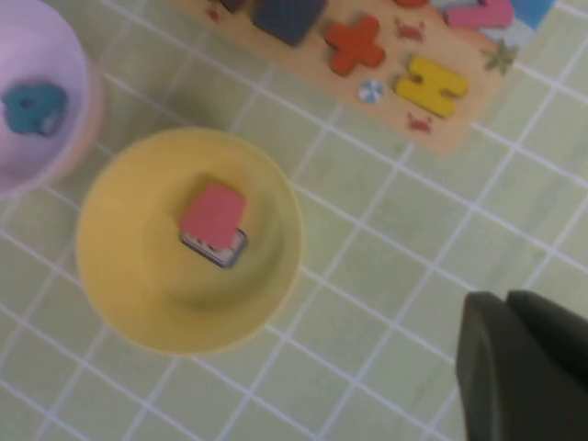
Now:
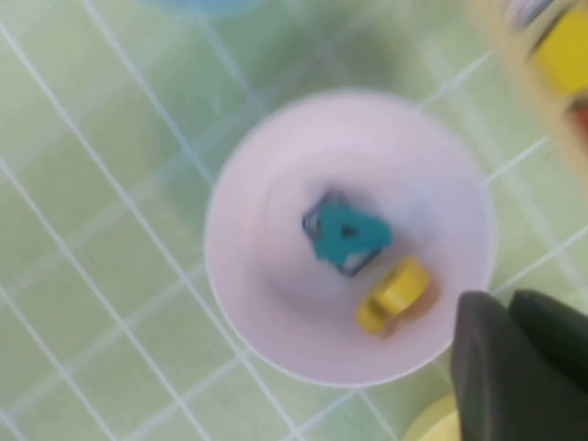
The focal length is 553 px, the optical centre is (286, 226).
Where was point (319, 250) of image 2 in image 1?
[14, 127]
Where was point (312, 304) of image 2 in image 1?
[29, 172]
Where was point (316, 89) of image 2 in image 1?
out of view
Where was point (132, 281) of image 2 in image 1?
out of view
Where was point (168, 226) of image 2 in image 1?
out of view
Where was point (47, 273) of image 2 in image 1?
out of view
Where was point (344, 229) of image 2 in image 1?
[26, 103]
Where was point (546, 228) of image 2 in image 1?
[175, 35]
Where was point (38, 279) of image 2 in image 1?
out of view
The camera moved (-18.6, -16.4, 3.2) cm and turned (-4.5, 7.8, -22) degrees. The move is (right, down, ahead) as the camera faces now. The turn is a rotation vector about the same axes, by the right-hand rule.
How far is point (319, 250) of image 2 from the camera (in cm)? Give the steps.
Same point in image 1: (14, 127)
Lens distortion: small
Without the rotation = (14, 127) rotated by (4.5, -7.8, 22) degrees = (-20, -48)
Disparity in x = -20 - 319 = -339 px
Pixels from centre = -20 - 286 = -306 px
Depth = (focal length · move right - pixels from centre · move ahead) / disparity = (553 · (-18.6) - (-306) · 3.2) / (-339) = (-10285.8 - (-979.2)) / (-339) = -9306.6 / (-339) = 27.5 cm
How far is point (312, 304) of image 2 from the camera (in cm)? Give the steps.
Same point in image 1: (29, 172)
Lens distortion: small
Without the rotation = (29, 172) rotated by (4.5, -7.8, 22) degrees = (-21, 6)
Disparity in x = -21 - 312 = -333 px
Pixels from centre = -21 - 286 = -307 px
Depth = (focal length · move right - pixels from centre · move ahead) / disparity = (553 · (-18.6) - (-307) · 3.2) / (-333) = (-10285.8 - (-982.4)) / (-333) = -9303.4 / (-333) = 27.9 cm
